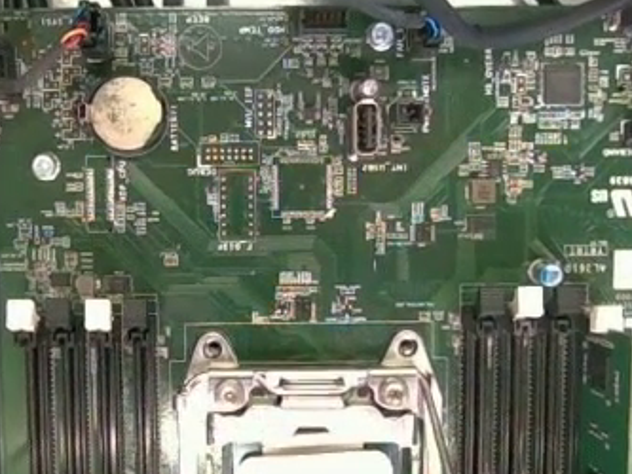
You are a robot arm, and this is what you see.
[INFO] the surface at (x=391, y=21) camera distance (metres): 0.22
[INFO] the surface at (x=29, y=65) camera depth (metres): 0.21
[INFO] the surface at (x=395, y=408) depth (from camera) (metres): 0.22
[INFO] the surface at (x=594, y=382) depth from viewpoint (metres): 0.21
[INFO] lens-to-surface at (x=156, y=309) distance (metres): 0.21
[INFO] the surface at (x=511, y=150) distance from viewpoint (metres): 0.22
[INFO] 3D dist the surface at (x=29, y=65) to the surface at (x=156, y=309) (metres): 0.08
